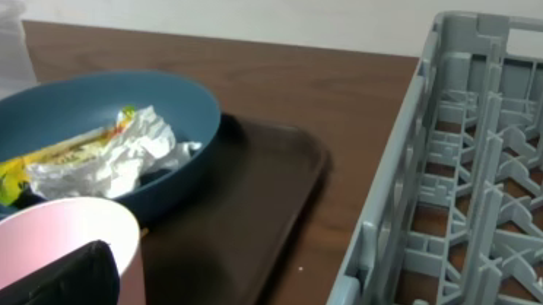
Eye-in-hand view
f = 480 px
the pink cup side-to-side offset:
0.140 metres left.
fingertip plane to the pink cup:
0.116 metres.
